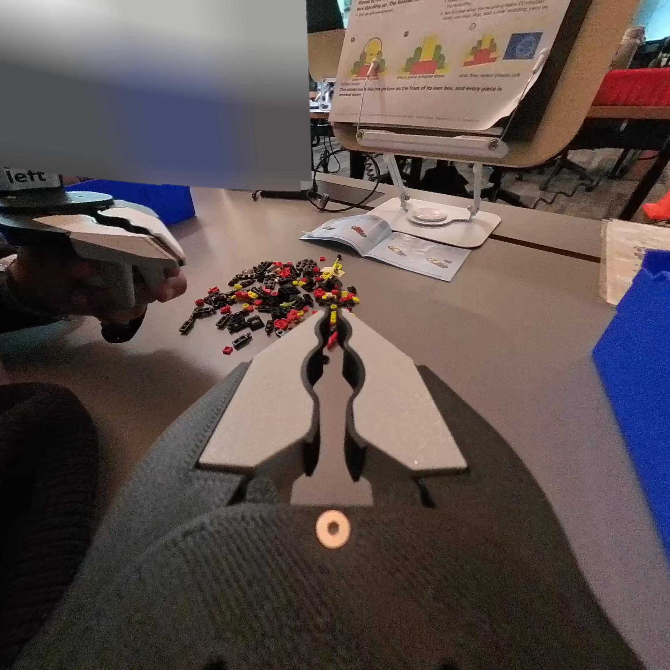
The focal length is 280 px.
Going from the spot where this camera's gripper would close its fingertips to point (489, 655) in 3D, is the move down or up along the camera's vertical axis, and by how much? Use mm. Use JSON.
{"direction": "down", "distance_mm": 57}

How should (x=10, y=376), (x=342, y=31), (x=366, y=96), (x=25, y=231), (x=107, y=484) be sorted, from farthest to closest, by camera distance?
(x=342, y=31), (x=366, y=96), (x=10, y=376), (x=107, y=484), (x=25, y=231)

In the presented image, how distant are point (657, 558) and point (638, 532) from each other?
0.042ft

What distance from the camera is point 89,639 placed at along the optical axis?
0.126ft

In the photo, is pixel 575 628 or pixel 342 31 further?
pixel 342 31

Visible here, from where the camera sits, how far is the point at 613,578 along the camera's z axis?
156 mm

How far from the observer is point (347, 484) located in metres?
0.20

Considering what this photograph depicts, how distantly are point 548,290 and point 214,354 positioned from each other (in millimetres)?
409

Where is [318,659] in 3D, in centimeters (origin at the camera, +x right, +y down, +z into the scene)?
(-0.2, 4.3, 3.7)

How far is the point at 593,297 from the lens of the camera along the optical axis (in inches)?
13.49

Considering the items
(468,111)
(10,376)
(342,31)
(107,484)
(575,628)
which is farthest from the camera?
(342,31)

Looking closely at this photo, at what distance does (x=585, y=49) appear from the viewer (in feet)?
0.96

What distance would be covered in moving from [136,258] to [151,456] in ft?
0.52

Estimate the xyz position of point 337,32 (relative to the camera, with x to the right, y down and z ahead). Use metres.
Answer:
(0.015, -1.681, 1.565)

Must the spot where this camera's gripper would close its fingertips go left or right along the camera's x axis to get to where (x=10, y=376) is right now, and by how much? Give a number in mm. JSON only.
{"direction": "left", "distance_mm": 324}

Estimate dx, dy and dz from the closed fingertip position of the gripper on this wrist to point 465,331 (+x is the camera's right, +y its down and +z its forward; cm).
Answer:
(14.3, 1.0, 15.5)

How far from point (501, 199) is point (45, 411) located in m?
2.78

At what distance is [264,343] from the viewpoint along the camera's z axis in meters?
0.30

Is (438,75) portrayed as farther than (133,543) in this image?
Yes

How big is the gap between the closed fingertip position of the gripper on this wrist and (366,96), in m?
0.43

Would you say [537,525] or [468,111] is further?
[468,111]

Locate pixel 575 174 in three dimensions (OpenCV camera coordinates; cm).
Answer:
(258.9, -172.5, 302.4)

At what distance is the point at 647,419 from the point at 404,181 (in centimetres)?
266.6

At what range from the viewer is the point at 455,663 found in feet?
0.12

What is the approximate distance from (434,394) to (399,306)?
0.884ft

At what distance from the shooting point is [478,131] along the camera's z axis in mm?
352

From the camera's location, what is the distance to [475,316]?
1.066ft
